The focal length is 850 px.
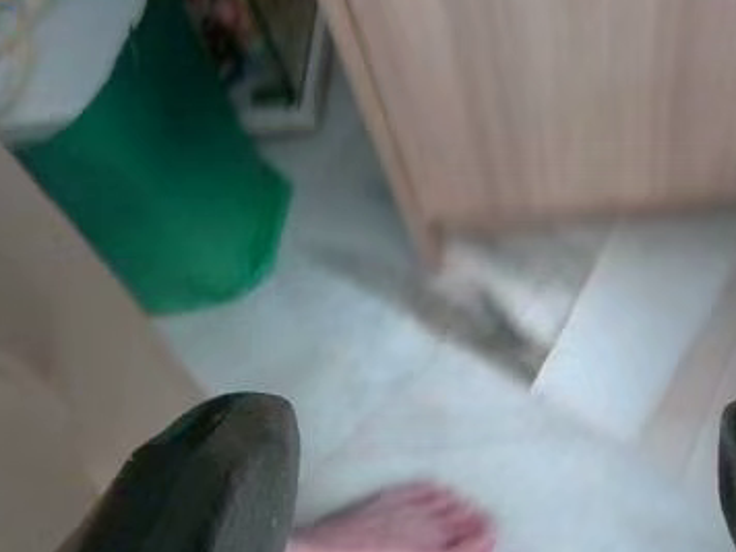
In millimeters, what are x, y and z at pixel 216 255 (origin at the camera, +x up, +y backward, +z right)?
(18, -873, -152)

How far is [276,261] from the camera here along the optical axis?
0.878m

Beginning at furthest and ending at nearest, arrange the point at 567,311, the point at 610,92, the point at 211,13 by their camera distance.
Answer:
the point at 211,13 > the point at 567,311 > the point at 610,92

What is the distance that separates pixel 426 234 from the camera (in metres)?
0.789

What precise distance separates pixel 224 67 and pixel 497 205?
1.176 feet

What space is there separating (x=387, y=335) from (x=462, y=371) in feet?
0.270

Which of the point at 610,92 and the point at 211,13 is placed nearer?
the point at 610,92

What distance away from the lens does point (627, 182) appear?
0.718m

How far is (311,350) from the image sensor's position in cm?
80.3

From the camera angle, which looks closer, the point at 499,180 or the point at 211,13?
the point at 499,180

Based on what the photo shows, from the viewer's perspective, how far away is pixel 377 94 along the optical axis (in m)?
0.636

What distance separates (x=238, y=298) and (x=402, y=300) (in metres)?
0.175

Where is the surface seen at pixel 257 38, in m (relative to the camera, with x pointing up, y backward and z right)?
(0.253, -0.946, -0.117)

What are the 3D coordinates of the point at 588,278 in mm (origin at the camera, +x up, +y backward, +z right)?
(-2, -755, 201)

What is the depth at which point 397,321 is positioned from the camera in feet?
2.589

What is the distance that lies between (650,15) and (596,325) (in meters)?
0.283

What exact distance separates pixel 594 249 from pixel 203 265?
1.277ft

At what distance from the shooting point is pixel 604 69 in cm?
58.9

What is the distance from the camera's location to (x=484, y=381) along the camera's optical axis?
0.733 metres

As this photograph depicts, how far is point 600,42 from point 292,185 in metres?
0.421

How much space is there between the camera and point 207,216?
2.809 feet

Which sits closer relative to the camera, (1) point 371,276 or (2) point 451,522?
(2) point 451,522

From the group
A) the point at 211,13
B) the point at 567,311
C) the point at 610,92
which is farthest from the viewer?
the point at 211,13
